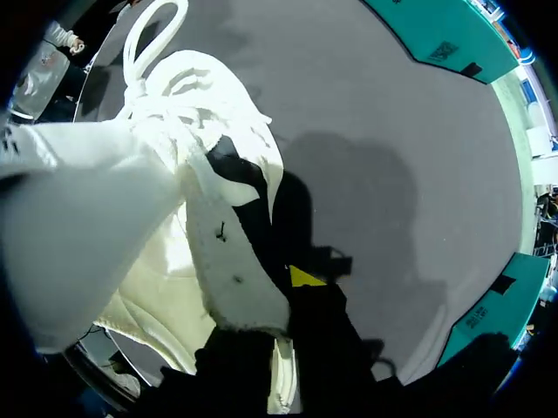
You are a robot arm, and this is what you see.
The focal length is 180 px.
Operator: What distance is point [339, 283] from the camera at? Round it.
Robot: ~15 cm
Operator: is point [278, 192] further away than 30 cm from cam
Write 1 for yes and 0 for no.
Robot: 0
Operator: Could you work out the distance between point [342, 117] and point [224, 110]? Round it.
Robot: ~11 cm
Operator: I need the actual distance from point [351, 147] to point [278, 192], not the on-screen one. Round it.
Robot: ~7 cm
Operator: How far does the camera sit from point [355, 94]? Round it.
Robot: ~15 cm
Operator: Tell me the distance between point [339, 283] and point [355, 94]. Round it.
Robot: ~18 cm
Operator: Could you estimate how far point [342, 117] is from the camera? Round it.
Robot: ~15 cm
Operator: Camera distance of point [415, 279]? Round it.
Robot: ~15 cm
